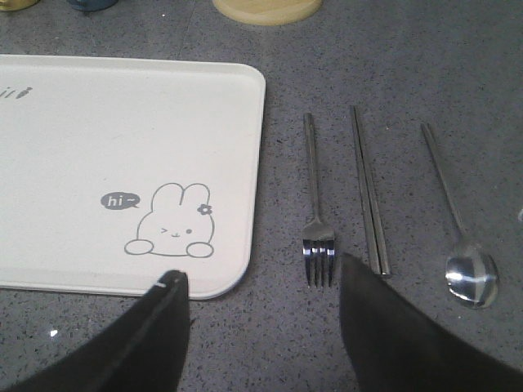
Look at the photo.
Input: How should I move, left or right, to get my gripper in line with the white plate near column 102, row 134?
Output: left
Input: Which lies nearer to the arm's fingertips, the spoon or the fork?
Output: the fork
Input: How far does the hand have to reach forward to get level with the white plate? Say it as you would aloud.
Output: twenty-eight centimetres
